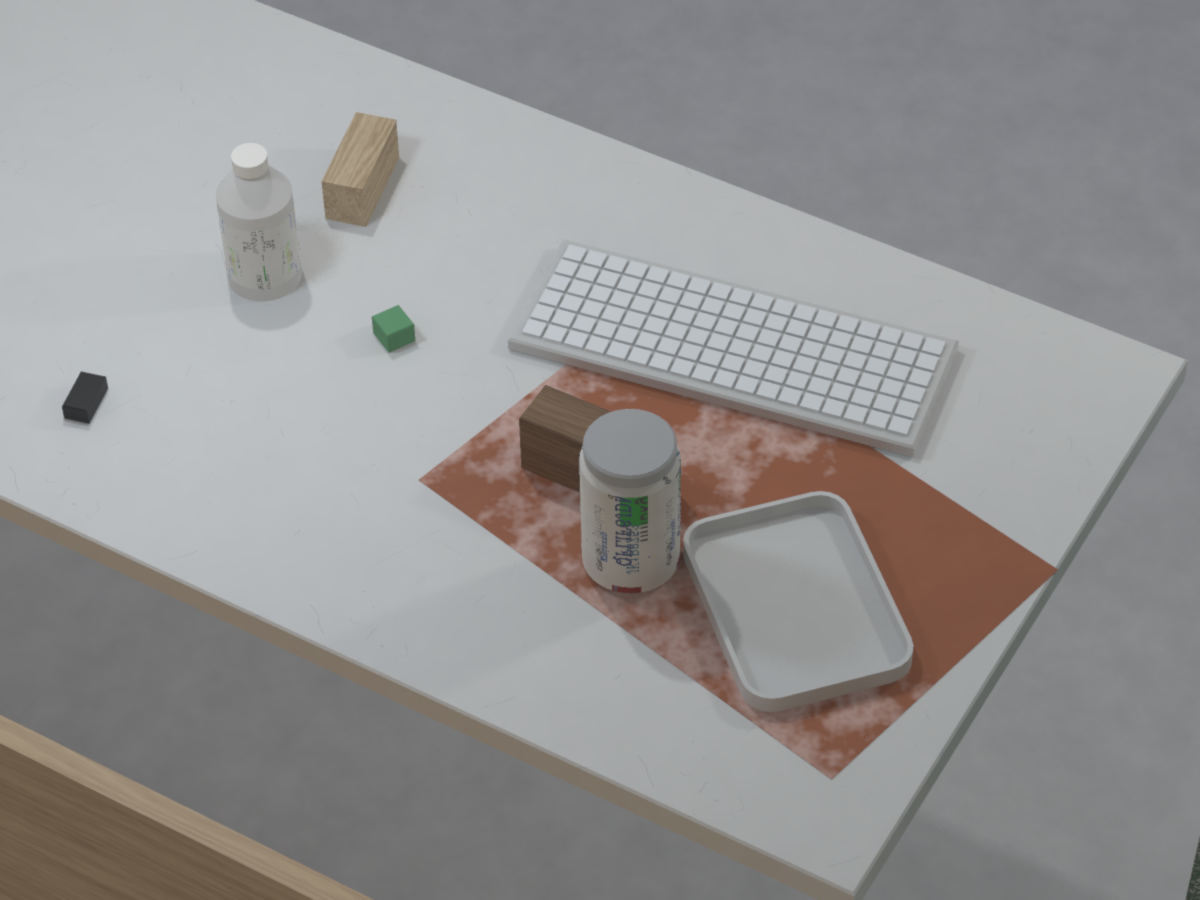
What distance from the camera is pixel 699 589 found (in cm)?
249.6

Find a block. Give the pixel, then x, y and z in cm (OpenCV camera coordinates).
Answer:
(85,397), at (-42.8, -4.4, 263.1)

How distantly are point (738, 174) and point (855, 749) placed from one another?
1655mm

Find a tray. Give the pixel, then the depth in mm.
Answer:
(797,601), 2494 mm

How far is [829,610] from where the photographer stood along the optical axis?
2.49 metres

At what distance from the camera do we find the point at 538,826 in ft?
10.84

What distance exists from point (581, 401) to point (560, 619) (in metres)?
0.19

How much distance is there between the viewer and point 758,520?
2.55 m

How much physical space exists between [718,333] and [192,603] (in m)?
0.50

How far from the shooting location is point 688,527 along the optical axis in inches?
99.49

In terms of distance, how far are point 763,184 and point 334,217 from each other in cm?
124.1

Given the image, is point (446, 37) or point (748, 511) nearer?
point (748, 511)

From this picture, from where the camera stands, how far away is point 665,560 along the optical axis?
2.48 meters

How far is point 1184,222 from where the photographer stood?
12.754ft

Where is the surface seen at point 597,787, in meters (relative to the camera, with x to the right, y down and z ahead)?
(-0.002, 0.256, 2.401)

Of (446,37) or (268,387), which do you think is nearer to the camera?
(268,387)

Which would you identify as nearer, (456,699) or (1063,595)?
(456,699)

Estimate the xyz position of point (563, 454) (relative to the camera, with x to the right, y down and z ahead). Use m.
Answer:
(-0.029, 0.004, 2.550)

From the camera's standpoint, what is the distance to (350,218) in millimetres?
2782
